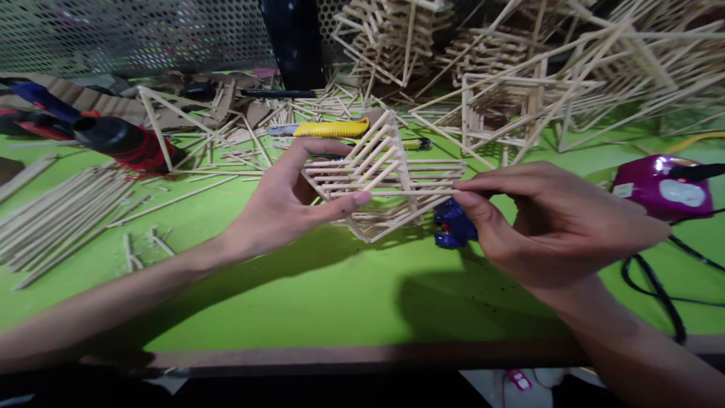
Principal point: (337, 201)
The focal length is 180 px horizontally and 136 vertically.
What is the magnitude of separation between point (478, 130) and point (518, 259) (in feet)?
0.887

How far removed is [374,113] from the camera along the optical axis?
0.290 meters

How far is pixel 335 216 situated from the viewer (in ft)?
0.382

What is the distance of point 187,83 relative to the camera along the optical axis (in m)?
0.335

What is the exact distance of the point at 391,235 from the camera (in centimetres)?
22.5

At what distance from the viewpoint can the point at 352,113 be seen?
0.312 metres

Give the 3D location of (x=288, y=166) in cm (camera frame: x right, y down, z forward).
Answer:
(-3.5, -3.3, 12.6)

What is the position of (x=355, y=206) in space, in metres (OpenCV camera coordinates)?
(0.012, 0.004, 0.121)

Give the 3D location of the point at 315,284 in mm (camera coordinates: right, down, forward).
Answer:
(-26, 129, 210)

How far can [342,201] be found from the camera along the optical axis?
0.384ft

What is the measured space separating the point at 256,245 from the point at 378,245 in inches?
5.96

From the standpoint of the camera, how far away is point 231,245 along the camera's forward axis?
121 millimetres

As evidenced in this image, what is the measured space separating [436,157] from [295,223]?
0.263 m

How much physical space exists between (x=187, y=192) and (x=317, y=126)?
244 millimetres

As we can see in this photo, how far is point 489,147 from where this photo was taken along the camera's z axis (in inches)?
10.81

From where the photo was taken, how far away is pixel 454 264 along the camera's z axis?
0.687ft

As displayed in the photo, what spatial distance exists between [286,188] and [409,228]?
17.5 centimetres
